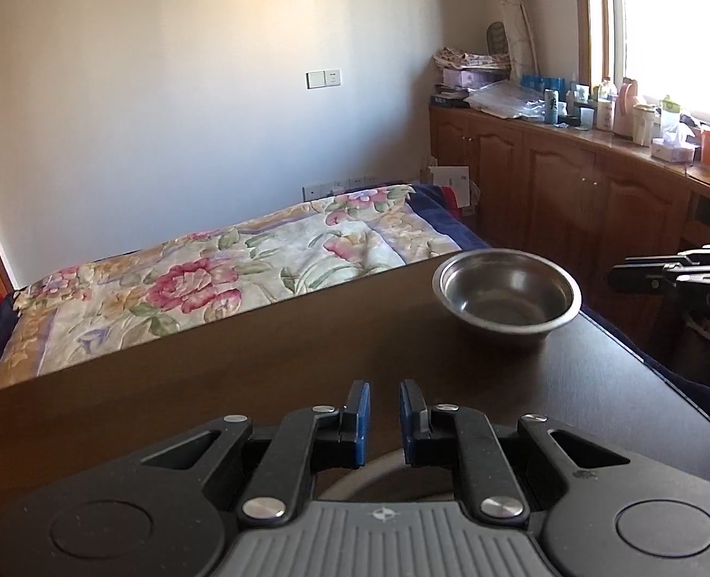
Operator: Pixel (89, 38) or the dark wooden table at (220, 382): which one is farther away from the camera? Don't guess: give missing if it isn't shown.
Robot: Pixel (89, 38).
Operator: Taking depth into account, what's the distance between pixel (689, 367) and pixel (419, 28)?
Robot: 2098 mm.
Operator: What distance separates pixel (222, 214) from the camera?
Robot: 2024 mm.
Operator: Is a steel bowl in the frame? True or false?
Robot: True.
